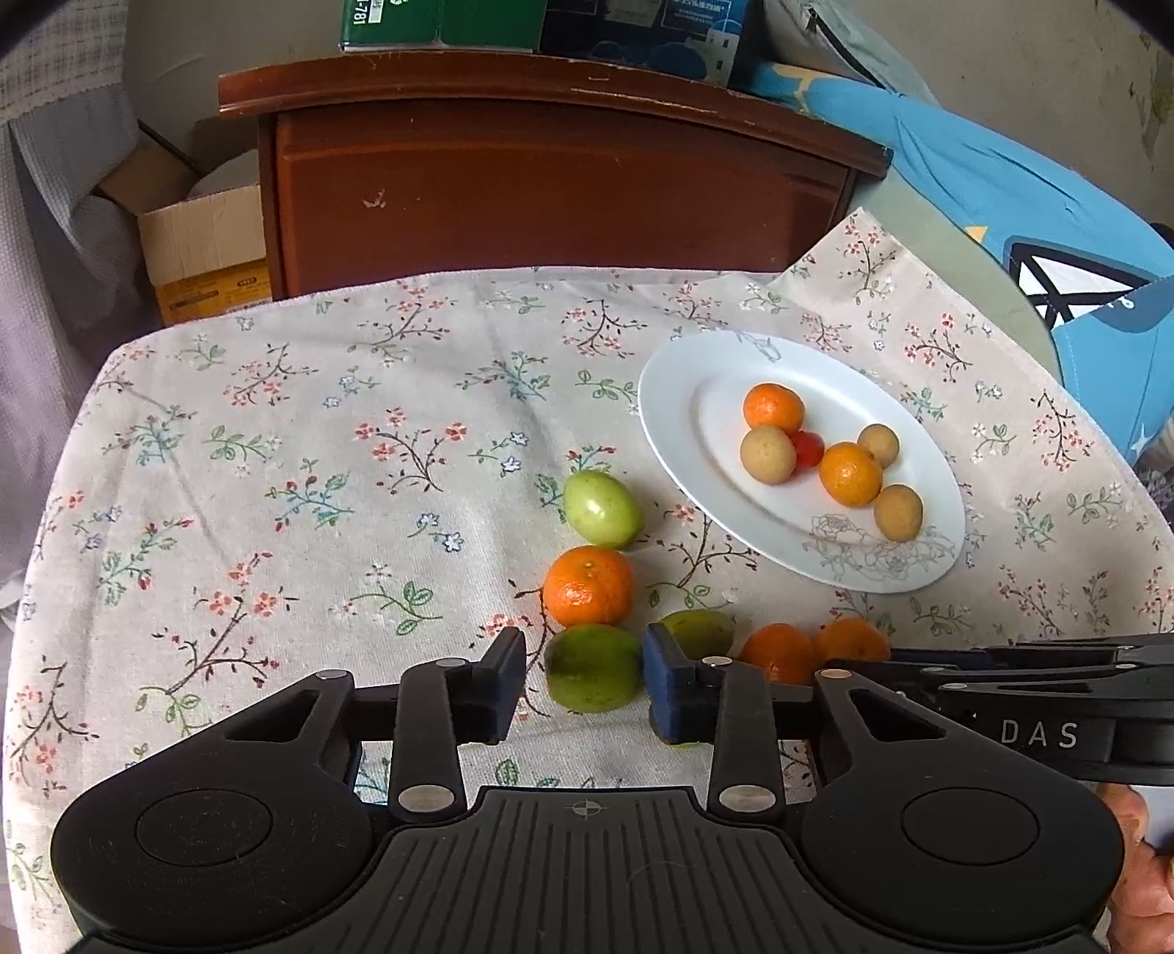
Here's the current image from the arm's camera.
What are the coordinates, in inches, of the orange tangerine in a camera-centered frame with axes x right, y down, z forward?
[0.0, 1.0, 7.3]
